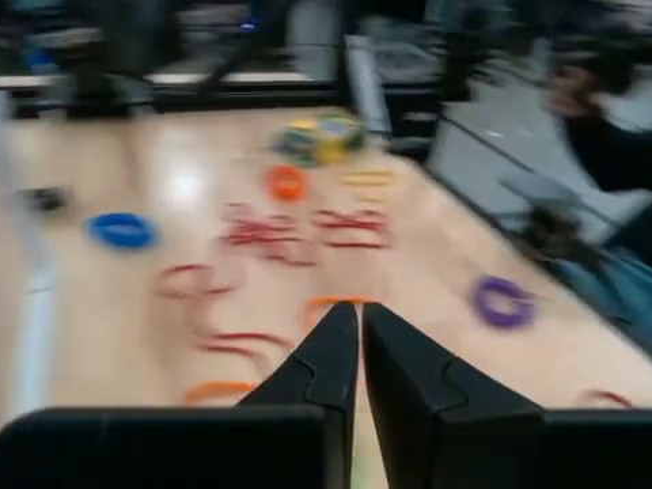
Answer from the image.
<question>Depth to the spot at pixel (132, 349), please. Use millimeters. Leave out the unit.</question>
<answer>283</answer>
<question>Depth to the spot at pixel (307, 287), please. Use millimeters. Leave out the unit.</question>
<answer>353</answer>
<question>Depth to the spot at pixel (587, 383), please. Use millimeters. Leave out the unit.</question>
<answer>301</answer>
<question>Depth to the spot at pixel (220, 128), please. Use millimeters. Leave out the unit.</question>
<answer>597</answer>
